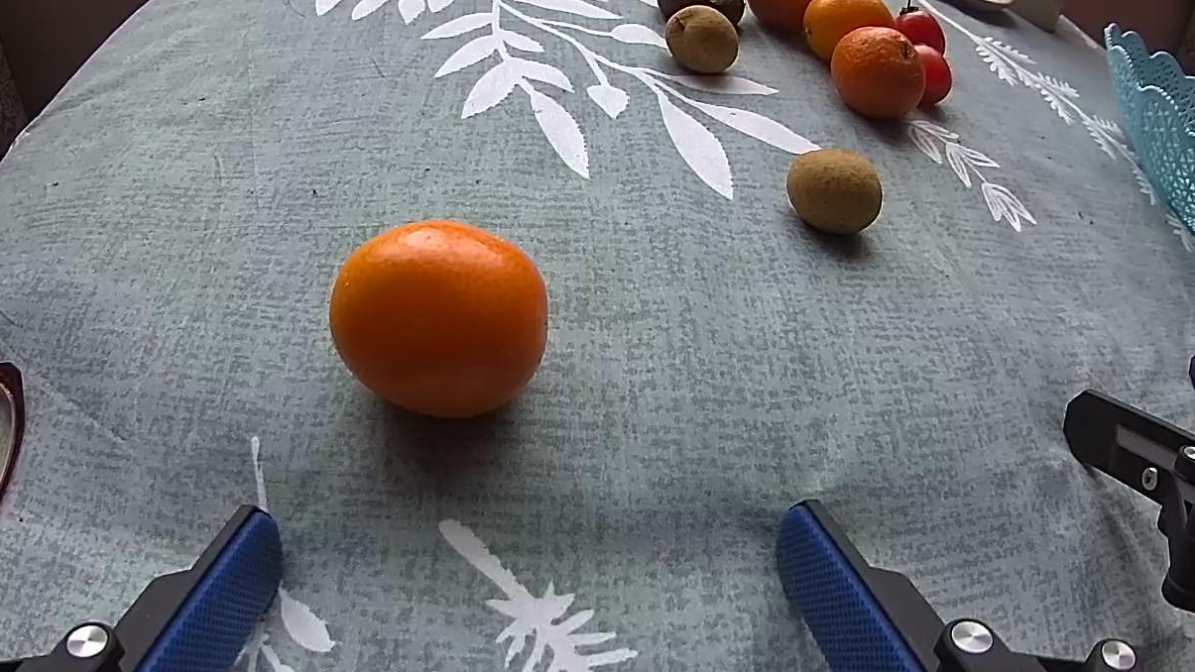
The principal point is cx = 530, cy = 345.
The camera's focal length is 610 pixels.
Prompt: What is the 3D position of the mandarin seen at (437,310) relative to the camera, given as x, y, z in centimeters with axes x right, y up, z backward?
Response: -1.5, 0.4, -10.2

